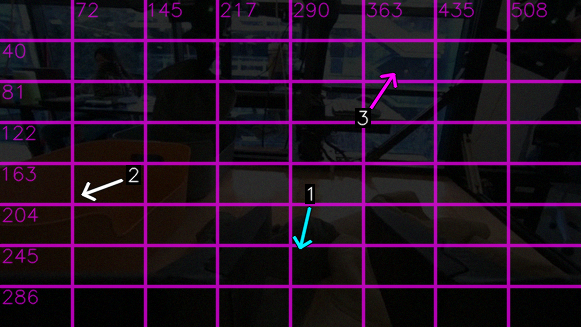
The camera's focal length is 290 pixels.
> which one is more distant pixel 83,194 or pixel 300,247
pixel 83,194
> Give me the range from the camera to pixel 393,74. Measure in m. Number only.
3.15
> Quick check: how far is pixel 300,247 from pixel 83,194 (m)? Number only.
0.38
